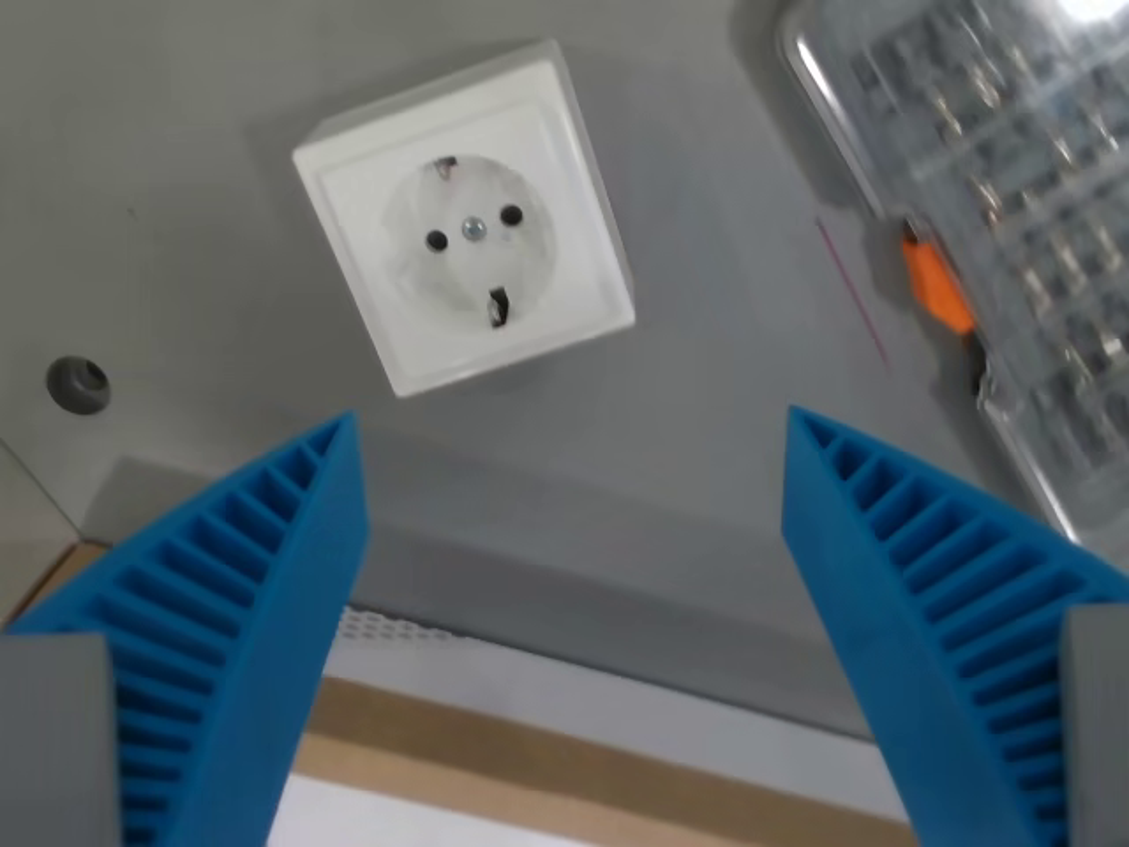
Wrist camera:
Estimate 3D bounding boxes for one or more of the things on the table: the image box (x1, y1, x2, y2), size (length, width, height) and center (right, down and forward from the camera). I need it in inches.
white power socket: [295, 42, 635, 395], [2.5, 2.5, 2.0], [-0.8, -2.0, 10.3] in

